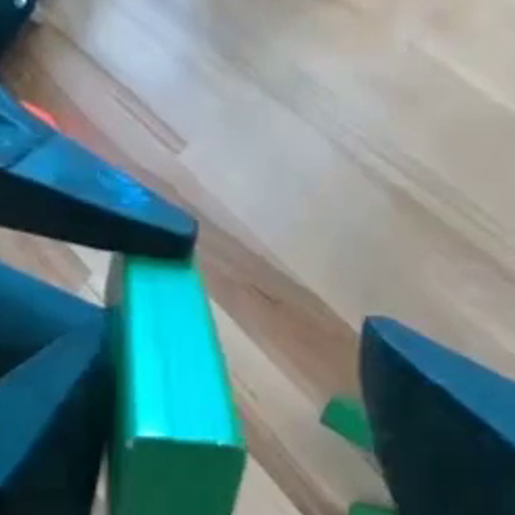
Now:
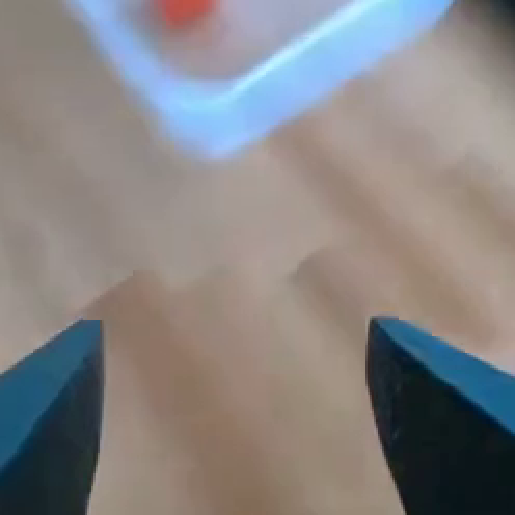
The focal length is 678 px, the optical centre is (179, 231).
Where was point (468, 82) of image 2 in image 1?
out of view
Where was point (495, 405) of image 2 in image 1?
on the gripper
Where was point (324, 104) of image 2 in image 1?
out of view
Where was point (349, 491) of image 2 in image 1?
out of view
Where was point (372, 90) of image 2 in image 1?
out of view
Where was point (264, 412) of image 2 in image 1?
out of view
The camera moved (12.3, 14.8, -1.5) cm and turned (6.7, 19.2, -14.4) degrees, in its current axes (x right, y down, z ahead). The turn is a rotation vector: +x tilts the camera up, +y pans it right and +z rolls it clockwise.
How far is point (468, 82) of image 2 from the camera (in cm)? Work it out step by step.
Match in image 1: out of view, so can't triangulate
Estimated depth: about 36.1 cm
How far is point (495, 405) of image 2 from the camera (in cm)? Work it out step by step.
Match in image 1: it moves with the camera, so can't triangulate
Estimated depth: about 7.4 cm
